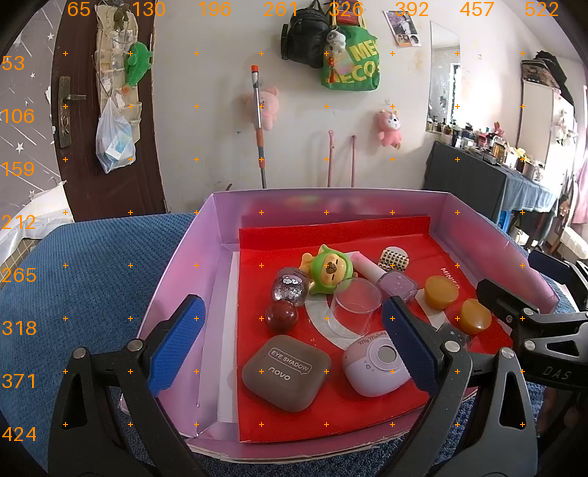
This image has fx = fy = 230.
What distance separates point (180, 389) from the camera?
Point (180, 389) sits about 10.2 cm away.
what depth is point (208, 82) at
Point (208, 82) sits about 99.1 cm away.
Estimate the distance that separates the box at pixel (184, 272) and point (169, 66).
Straight line: 137.5 cm.
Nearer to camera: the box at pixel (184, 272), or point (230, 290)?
Should be the box at pixel (184, 272).
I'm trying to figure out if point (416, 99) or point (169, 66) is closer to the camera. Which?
Looks like point (169, 66).
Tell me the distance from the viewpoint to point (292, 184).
I'd estimate 137.1 cm.
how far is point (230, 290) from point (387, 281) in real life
That's roughly 14.7 cm.
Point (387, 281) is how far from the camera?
Maybe 19.3 cm.
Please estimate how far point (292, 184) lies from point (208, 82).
Approximately 80.5 cm.
